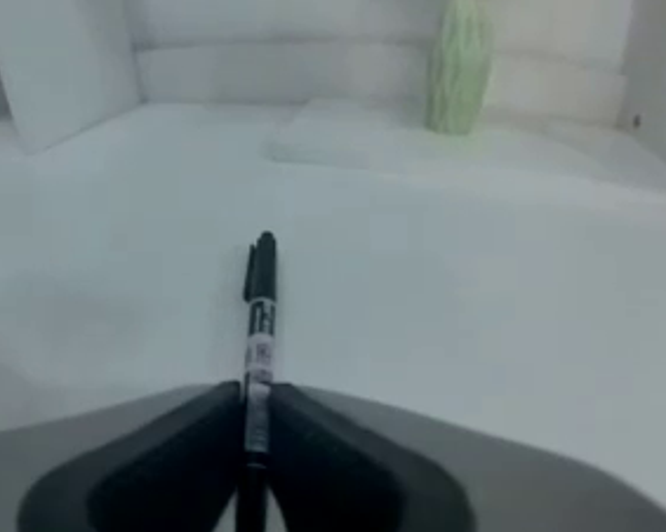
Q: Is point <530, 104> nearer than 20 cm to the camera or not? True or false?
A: false
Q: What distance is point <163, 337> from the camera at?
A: about 14.6 cm
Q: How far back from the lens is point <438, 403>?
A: about 13.7 cm
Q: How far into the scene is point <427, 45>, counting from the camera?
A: about 38.4 cm
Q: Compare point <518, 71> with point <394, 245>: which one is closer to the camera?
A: point <394, 245>
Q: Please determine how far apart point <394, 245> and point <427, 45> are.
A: about 31.9 cm
